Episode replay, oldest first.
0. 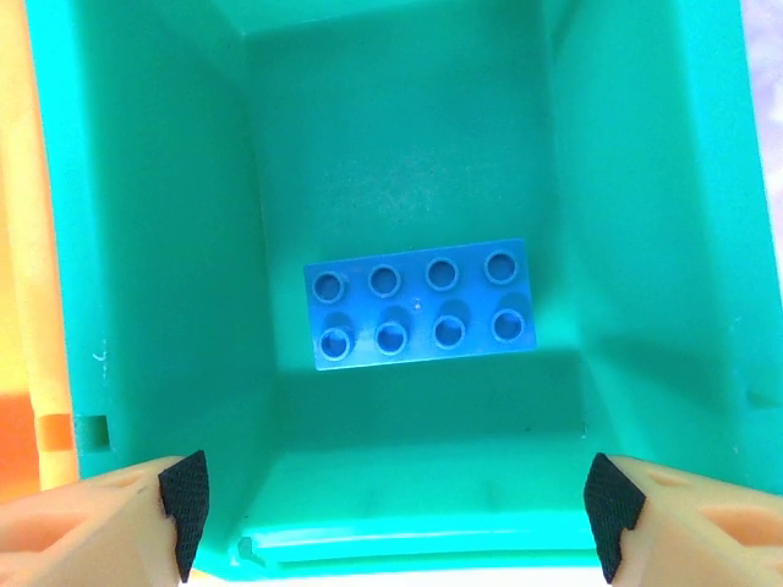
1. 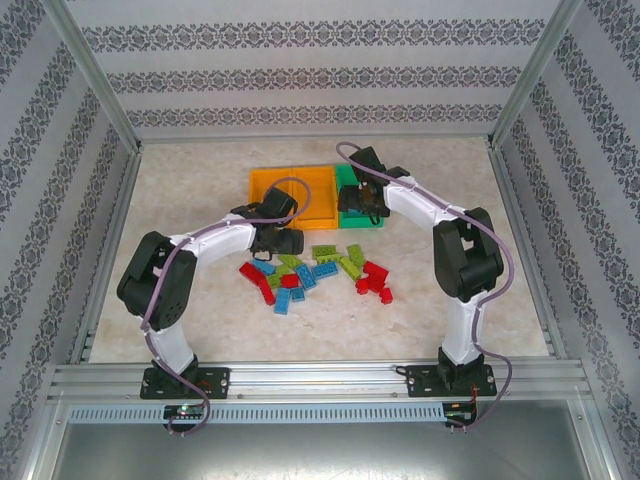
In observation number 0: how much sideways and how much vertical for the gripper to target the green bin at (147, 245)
Left: 55 mm, up: 37 mm

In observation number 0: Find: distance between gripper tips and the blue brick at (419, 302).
56 mm

